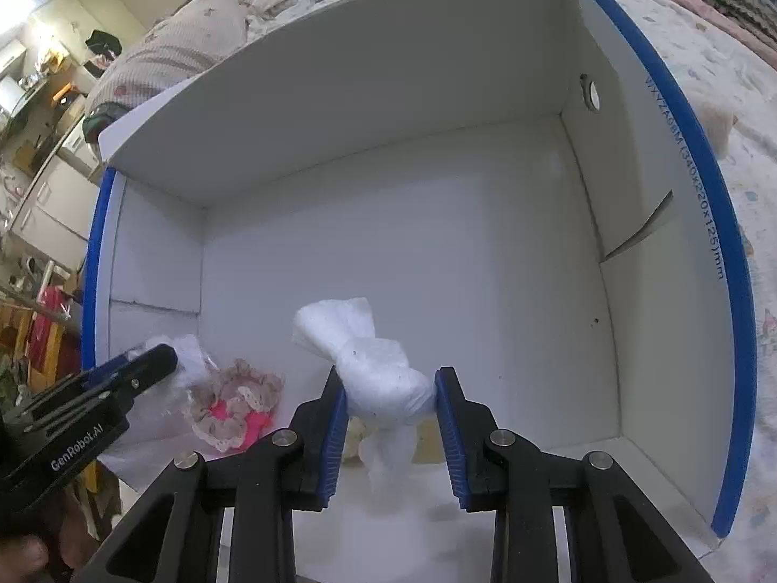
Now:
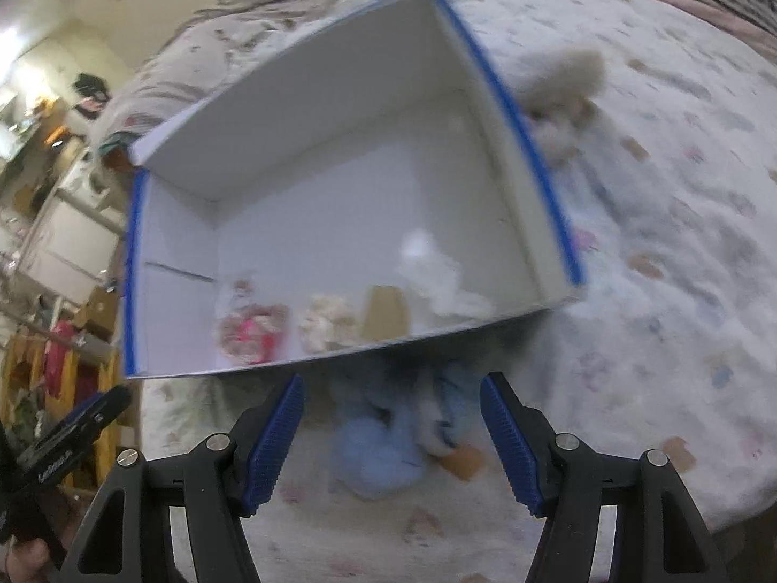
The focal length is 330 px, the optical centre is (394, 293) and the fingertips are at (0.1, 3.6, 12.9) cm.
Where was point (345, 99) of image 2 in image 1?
[401, 98]
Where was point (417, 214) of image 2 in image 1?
[482, 282]
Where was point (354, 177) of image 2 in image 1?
[397, 212]
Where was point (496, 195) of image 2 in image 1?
[597, 281]
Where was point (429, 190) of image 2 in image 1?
[506, 254]
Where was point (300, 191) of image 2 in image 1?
[318, 217]
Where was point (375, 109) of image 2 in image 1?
[439, 119]
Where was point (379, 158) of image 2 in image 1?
[436, 189]
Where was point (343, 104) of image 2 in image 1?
[397, 104]
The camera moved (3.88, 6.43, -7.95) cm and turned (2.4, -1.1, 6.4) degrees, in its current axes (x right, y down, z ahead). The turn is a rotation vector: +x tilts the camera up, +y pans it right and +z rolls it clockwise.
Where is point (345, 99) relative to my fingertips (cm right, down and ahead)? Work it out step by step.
Same point in image 1: (401, 98)
Lens distortion: too large to triangulate
Depth ~ 26.2 cm
Right of the camera ~ -4.5 cm
Down from the camera ~ -17.8 cm
From the fingertips = (right, down, depth) - fingertips = (-4.5, -17.8, 26.2) - (0.1, 3.6, 12.9) = (-4.6, -21.4, 13.3) cm
Between the fingers? no
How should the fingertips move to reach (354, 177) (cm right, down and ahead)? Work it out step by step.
Same point in image 1: (397, 212)
Lens distortion: too large to triangulate
Depth ~ 29.5 cm
Right of the camera ~ -3.8 cm
Down from the camera ~ -10.9 cm
From the fingertips = (right, down, depth) - fingertips = (-3.8, -10.9, 29.5) - (0.1, 3.6, 12.9) = (-3.9, -14.5, 16.6) cm
Between the fingers? no
